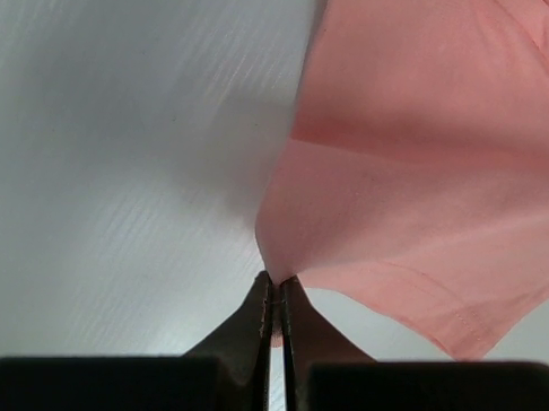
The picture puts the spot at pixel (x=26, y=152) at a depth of 148 millimeters.
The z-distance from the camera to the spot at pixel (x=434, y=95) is 160 millimeters.
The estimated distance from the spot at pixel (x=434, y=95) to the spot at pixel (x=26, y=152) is 144 millimeters.
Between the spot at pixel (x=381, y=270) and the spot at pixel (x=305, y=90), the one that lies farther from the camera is the spot at pixel (x=381, y=270).
